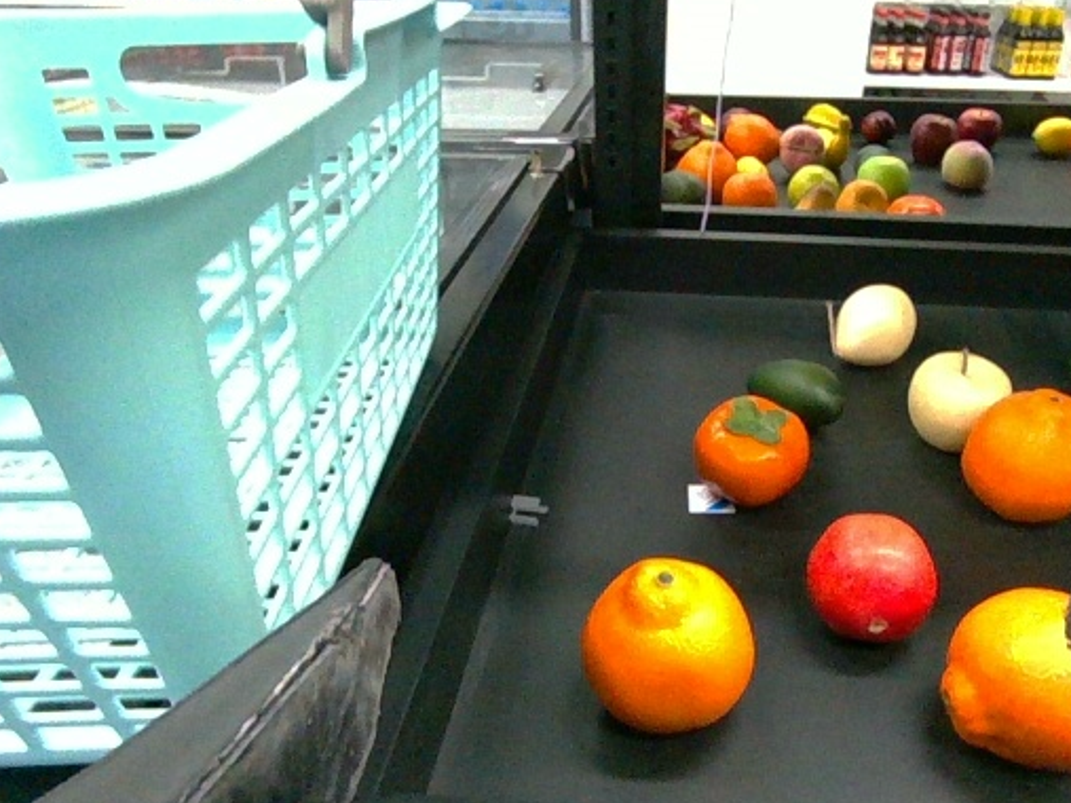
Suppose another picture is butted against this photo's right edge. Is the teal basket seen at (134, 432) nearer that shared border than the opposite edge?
No.
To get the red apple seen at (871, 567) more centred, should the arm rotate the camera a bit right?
Yes.
